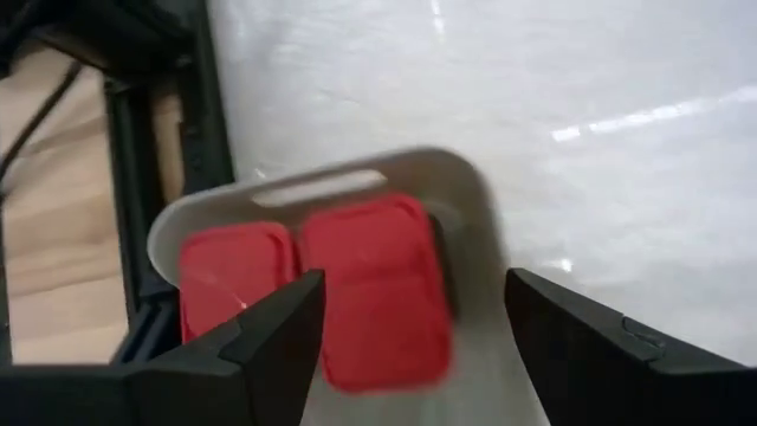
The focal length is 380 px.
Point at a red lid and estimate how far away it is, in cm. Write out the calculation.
Position in the image: (367, 241)
Edge pixels: (360, 205), (396, 388)
Apparent span = sqrt((396 - 360)**2 + (388 - 205)**2) = 187 px
True span ~ 6.5 cm
Distance from the camera = focal length * true span / apparent span = 380 * 6.5 / 187 = 13.2 cm
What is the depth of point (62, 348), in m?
0.261
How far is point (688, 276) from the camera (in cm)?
18.7
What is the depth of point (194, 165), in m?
0.222
